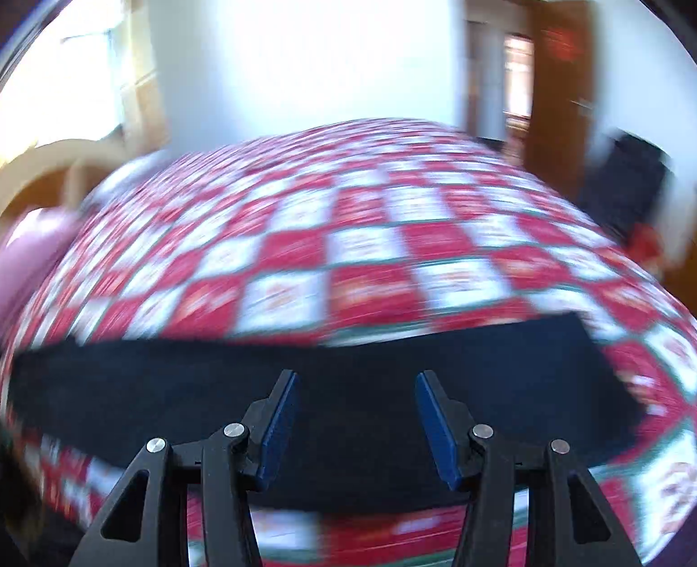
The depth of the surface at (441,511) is 10.8 cm.
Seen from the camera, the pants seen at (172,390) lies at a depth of 20.1 cm.
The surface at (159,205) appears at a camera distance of 63.2 cm.
